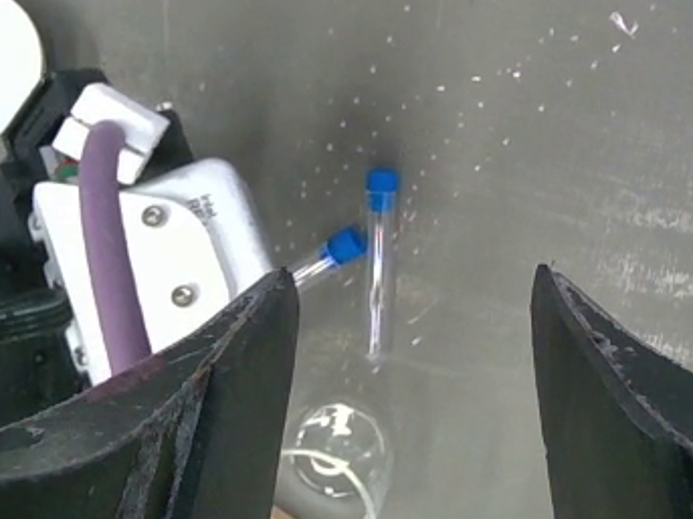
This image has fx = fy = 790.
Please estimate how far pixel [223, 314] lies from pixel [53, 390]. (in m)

0.145 m.

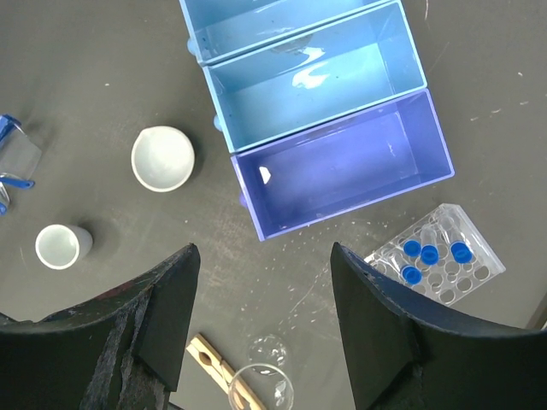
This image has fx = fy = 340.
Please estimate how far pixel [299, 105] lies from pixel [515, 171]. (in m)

0.228 m.

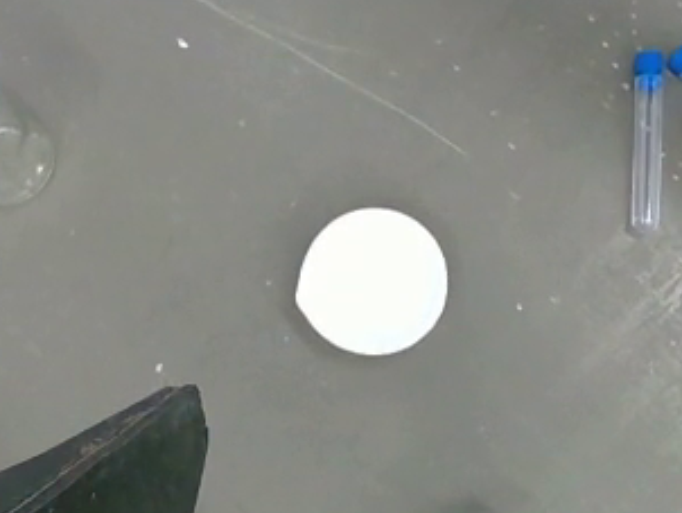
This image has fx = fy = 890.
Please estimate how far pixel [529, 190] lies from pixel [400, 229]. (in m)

0.069 m.

